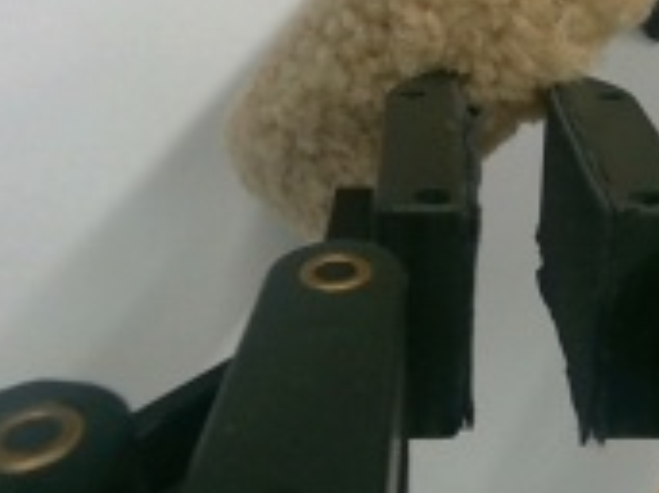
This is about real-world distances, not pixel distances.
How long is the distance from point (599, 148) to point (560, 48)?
1.06 inches

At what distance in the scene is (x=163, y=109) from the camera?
19.2 cm

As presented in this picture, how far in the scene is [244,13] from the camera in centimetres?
20.5

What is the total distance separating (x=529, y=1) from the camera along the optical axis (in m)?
0.11

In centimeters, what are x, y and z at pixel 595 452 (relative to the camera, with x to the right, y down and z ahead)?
(5.6, 4.3, 17.4)

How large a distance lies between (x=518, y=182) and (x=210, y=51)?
7.9cm

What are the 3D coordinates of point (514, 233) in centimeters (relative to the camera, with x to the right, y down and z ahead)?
(4.3, -0.3, 19.1)

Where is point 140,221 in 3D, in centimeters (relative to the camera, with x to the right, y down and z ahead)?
(-3.8, -0.6, 18.2)

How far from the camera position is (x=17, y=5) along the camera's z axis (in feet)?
0.65

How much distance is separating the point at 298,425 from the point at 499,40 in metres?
0.07

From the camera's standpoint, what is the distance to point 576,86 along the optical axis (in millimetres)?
113

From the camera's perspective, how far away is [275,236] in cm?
18.4

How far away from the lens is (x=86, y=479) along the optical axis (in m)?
0.06

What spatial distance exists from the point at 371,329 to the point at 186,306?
0.11m

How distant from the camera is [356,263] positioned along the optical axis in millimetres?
80

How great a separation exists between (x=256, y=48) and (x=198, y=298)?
0.06m

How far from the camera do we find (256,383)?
6.7 centimetres

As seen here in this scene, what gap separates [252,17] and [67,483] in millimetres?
162
